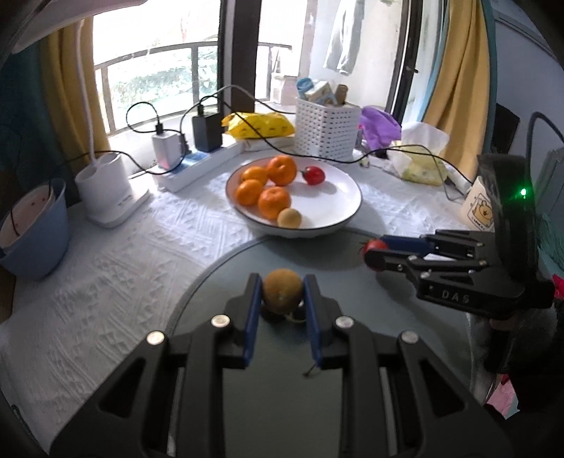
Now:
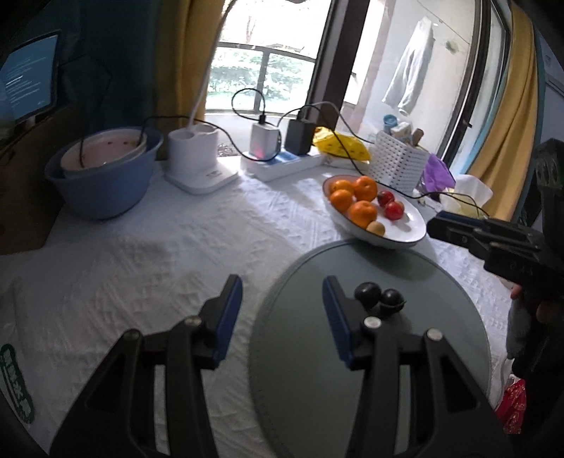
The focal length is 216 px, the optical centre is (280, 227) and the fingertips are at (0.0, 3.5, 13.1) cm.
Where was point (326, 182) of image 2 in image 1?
[232, 176]
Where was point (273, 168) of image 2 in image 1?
[179, 177]
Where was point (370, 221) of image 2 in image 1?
[281, 210]
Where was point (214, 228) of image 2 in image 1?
[123, 260]
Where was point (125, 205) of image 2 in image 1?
[55, 258]
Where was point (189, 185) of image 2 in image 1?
[102, 220]
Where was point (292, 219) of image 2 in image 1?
[198, 229]
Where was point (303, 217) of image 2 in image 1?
[210, 223]
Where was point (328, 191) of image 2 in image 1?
[235, 186]
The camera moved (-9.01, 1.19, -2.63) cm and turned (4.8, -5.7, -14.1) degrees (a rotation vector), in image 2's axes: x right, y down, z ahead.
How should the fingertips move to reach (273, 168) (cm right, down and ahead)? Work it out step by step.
Match in image 1: (179, 177)
Lens distortion: too large to triangulate
Depth ≈ 34.4 cm
Right of the camera ≈ -1.3 cm
Down from the camera ≈ -9.6 cm
From the fingertips = (right, down, depth) - fingertips = (-1.3, -9.6, 34.4) - (0.0, 3.5, 13.1) = (-1.3, -13.1, 21.3) cm
If I closed now, would that point be between the fingertips? no
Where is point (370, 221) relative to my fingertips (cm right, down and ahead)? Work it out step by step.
Match in image 1: (281, 210)
Lens distortion: too large to triangulate
Depth ≈ 26.6 cm
Right of the camera ≈ 11.8 cm
Down from the camera ≈ -0.7 cm
From the fingertips = (right, down, depth) - fingertips = (11.8, -0.7, 26.6) - (0.0, 3.5, 13.1) = (11.8, -4.2, 13.5) cm
If I closed now, would that point be between the fingertips? no
